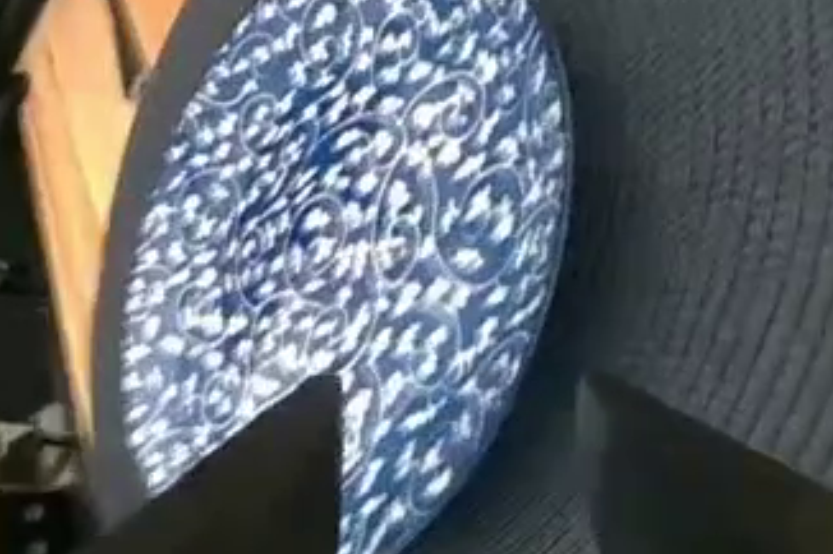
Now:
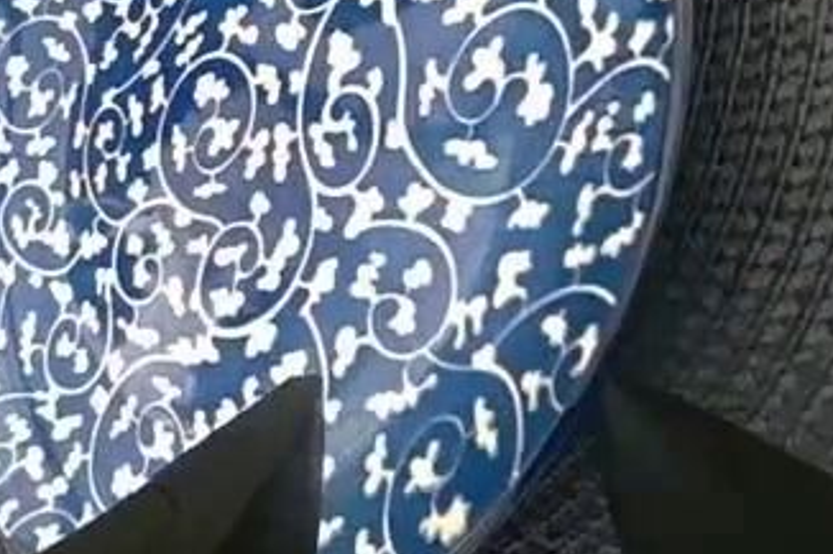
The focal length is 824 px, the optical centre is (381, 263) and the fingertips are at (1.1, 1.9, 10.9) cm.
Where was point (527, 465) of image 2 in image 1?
[488, 444]
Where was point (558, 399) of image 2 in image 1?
[502, 401]
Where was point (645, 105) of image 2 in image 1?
[550, 226]
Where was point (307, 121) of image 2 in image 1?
[377, 238]
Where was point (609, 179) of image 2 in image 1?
[534, 270]
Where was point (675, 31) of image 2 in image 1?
[564, 182]
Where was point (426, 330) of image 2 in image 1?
[442, 370]
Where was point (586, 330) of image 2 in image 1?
[516, 357]
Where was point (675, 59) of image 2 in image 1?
[565, 199]
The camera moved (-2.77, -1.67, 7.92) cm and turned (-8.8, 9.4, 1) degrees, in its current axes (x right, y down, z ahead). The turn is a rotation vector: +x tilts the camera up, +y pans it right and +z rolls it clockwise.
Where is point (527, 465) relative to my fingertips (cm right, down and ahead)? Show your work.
In image 1: (488, 444)
Lens distortion: small
With the camera's turn undone = (488, 444) rotated by (8.8, -9.4, -1) degrees = (353, 313)
Parallax in x = 353 - 527 = -174 px
Pixels from centre = 353 - 381 = -28 px
Depth = (focal length * move right - pixels from centre * move ahead) / parallax = (824 * (-2.77) - (-28) * 7.92) / (-174) = (-2282.48 - (-221.76)) / (-174) = -2060.72 / (-174) = 11.8 cm
Right of the camera = (x - centre x) * depth / focal length = (527 - 381) * 11.8 / 824 = 2.1 cm
Down from the camera = (y - centre y) * depth / focal length = (465 - 263) * 11.8 / 824 = 2.9 cm
From the fingertips = (right, down, depth) - fingertips = (2.1, 2.9, 11.8) - (1.1, 1.9, 10.9) = (1.0, 1.0, 0.9) cm
Between the fingers? maybe
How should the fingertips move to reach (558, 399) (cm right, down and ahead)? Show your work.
In image 1: (502, 401)
Lens distortion: small
With the camera's turn undone = (502, 401) rotated by (8.8, -9.4, -1) degrees = (366, 271)
Parallax in x = 366 - 558 = -192 px
Pixels from centre = 366 - 381 = -15 px
Depth = (focal length * move right - pixels from centre * move ahead) / parallax = (824 * (-2.77) - (-15) * 7.92) / (-192) = (-2282.48 - (-118.8)) / (-192) = -2163.68 / (-192) = 11.3 cm
Right of the camera = (x - centre x) * depth / focal length = (558 - 381) * 11.3 / 824 = 2.4 cm
Down from the camera = (y - centre y) * depth / focal length = (399 - 263) * 11.3 / 824 = 1.9 cm
From the fingertips = (right, down, depth) - fingertips = (2.4, 1.9, 11.3) - (1.1, 1.9, 10.9) = (1.3, 0.0, 0.4) cm
Between the fingers? yes
